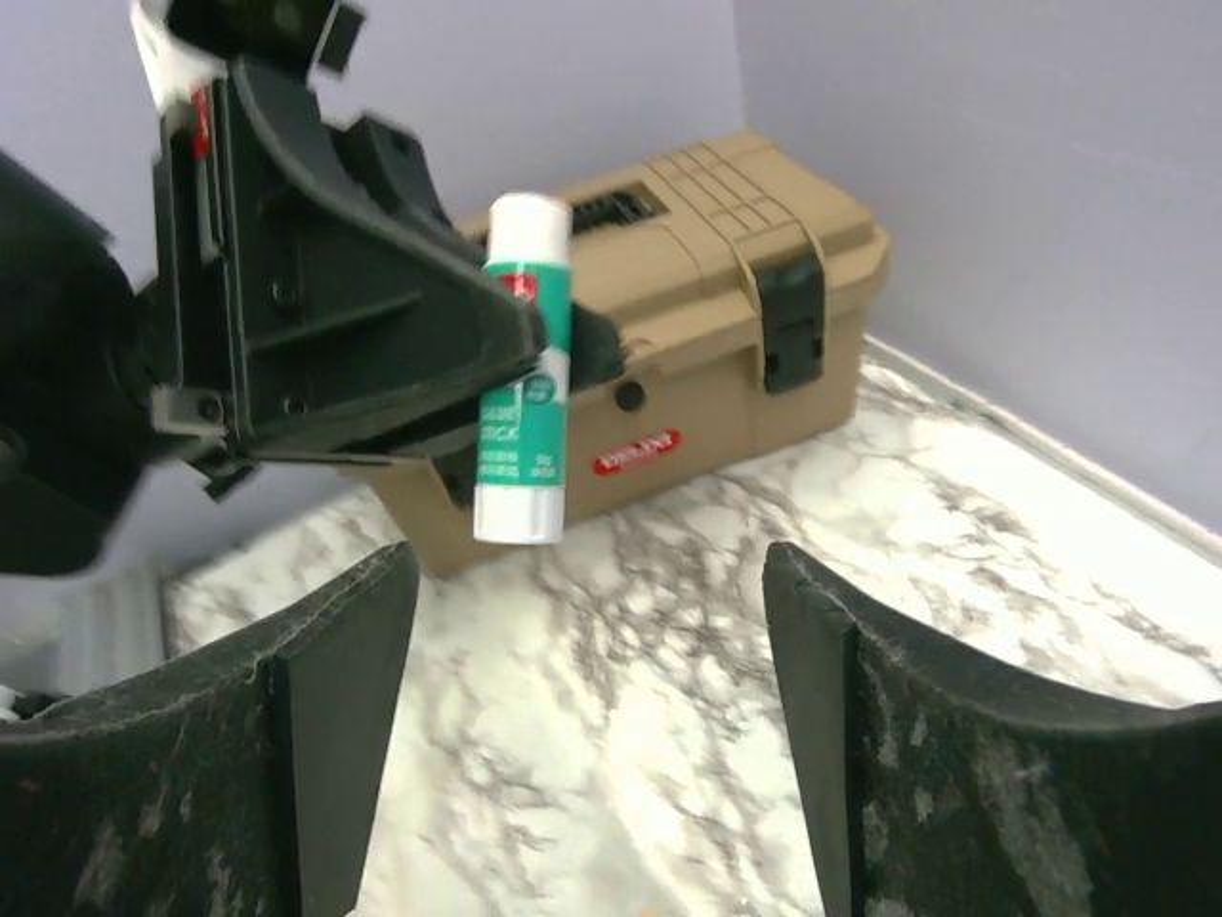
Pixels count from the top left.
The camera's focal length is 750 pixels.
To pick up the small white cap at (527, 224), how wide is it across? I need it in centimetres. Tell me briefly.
Close to 1.7 centimeters.

